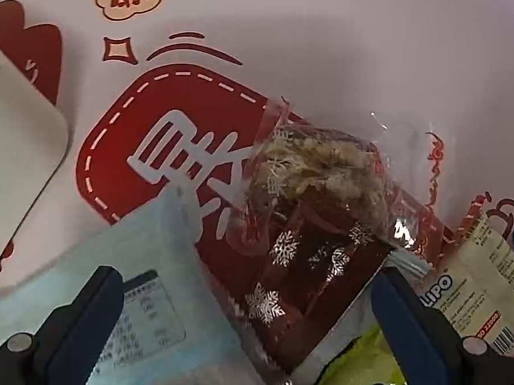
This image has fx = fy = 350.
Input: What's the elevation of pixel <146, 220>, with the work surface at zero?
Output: 2.1 cm
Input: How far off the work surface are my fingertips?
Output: 2.1 cm
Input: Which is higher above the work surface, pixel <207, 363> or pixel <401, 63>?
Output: Pixel <207, 363>
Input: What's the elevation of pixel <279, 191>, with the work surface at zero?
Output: 3.1 cm
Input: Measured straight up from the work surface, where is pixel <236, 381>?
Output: 2.5 cm
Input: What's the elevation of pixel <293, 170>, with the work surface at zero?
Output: 3.3 cm
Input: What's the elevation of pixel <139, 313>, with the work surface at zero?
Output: 3.0 cm
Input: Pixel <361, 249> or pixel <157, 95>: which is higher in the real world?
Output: Pixel <361, 249>
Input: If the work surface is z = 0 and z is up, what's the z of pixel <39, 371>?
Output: 9.1 cm
